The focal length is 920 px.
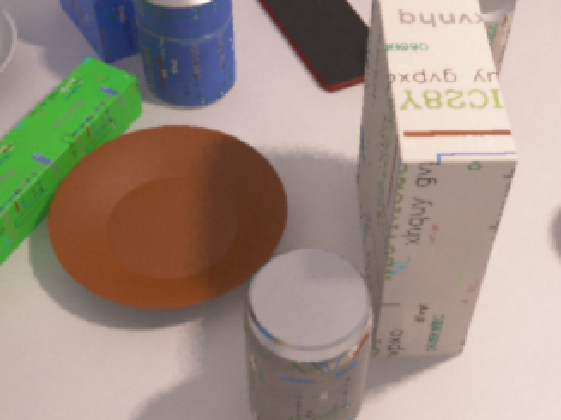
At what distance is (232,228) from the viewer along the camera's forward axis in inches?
26.30

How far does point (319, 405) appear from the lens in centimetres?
52.0

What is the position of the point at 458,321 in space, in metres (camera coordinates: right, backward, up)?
(0.113, -0.572, -0.071)

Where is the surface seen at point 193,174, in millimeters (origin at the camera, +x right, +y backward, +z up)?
(-65, -699, 27)

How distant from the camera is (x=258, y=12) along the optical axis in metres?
0.83

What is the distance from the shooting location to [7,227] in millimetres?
643

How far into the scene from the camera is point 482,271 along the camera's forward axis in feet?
1.74

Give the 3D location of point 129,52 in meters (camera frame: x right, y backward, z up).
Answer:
(-0.125, -0.784, 0.133)

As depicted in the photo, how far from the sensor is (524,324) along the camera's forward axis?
2.030ft

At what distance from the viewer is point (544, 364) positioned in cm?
59.9

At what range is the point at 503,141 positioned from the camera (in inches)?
18.13

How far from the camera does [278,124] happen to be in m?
0.74
